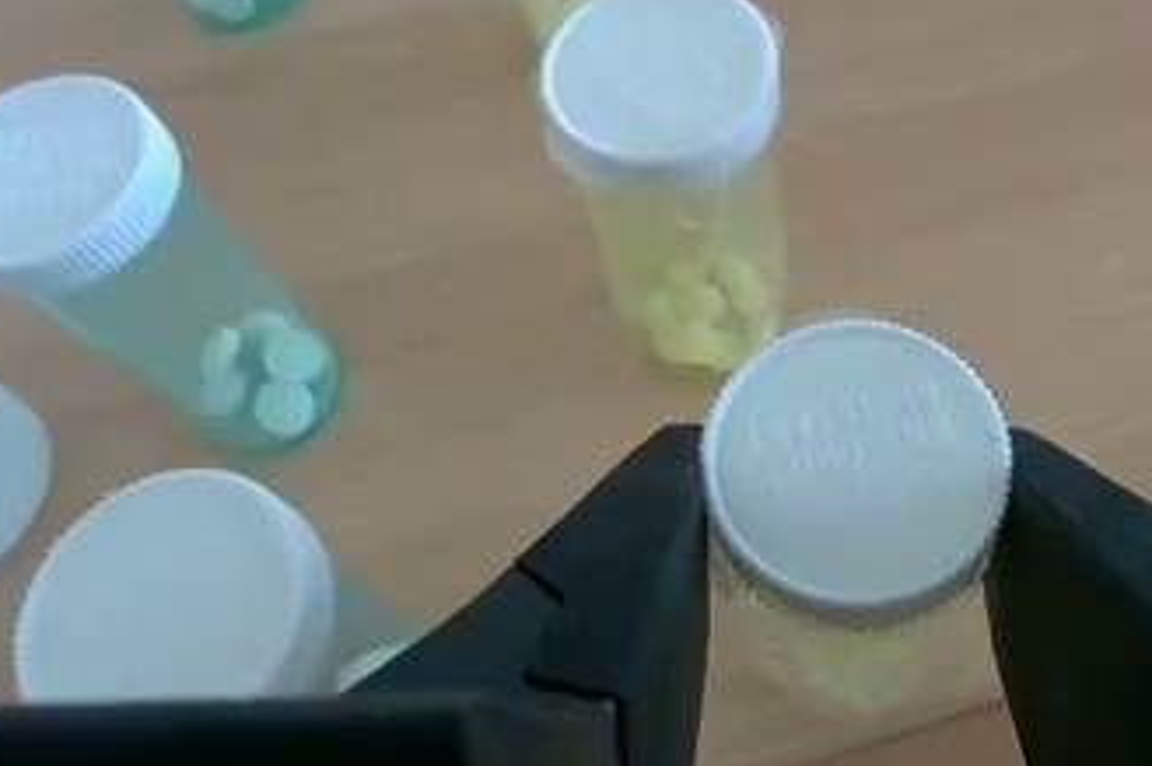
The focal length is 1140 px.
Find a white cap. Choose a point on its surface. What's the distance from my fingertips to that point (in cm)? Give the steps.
Where the fingertips would meet: pixel (847, 495), depth ≈ 11.0 cm
White cap: pixel (852, 438), depth ≈ 9.7 cm
Ahead = object depth - fingertip depth = 9.7 - 11.0 = -1.3 cm
Right of the fingertips ≈ -0.1 cm
Down from the fingertips ≈ -0.7 cm
Straight-line distance = sqrt(ahead^2 + right^2 + down^2) = sqrt((-1.3)^2 + (-0.1)^2 + (-0.7)^2) = 1.5 cm
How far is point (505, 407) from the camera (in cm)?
17.5
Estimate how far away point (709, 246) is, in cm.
14.3
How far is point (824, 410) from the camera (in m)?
0.099
